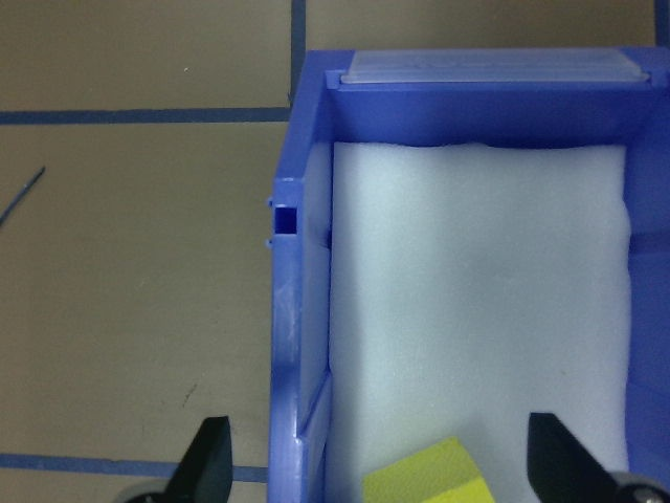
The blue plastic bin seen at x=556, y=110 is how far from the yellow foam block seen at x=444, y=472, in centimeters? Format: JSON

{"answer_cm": 19.7}

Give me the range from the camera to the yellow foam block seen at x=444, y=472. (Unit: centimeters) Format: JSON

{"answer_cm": 23.7}

